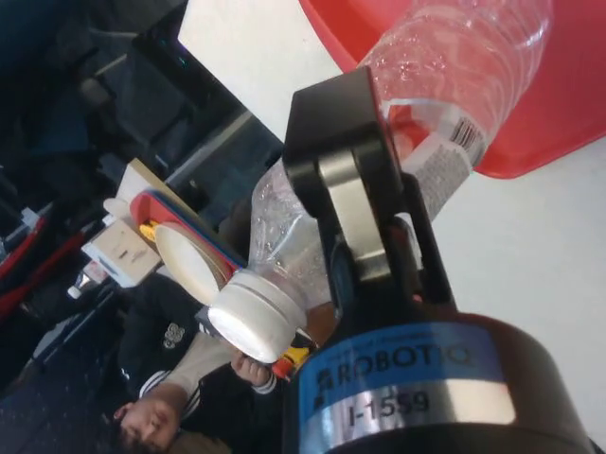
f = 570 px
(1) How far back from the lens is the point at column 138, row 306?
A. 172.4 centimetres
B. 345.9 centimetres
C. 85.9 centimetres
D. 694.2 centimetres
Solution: A. 172.4 centimetres
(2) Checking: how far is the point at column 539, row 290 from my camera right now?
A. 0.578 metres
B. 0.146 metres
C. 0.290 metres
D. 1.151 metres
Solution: A. 0.578 metres
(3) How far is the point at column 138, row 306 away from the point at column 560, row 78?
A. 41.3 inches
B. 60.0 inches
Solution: B. 60.0 inches
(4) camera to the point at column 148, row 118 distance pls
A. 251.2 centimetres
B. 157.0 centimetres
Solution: B. 157.0 centimetres
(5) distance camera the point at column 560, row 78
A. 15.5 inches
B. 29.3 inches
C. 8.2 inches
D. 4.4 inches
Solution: A. 15.5 inches
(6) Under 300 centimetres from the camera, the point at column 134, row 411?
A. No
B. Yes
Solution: B. Yes
